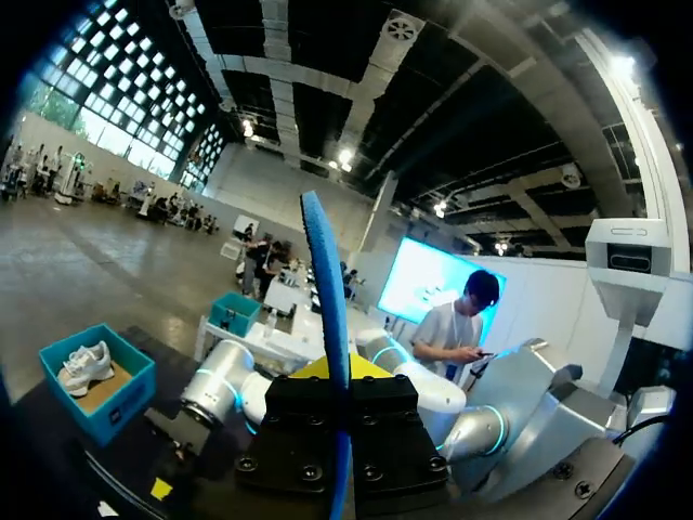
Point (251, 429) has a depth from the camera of 0.36 metres.
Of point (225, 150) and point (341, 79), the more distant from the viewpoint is point (225, 150).
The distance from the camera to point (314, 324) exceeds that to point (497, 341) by 1.61 metres.
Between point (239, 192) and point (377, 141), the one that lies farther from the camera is point (239, 192).
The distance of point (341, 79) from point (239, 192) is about 5.64 metres.
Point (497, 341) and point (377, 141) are 5.45 metres apart.
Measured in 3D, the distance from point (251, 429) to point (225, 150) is 9.86 metres.
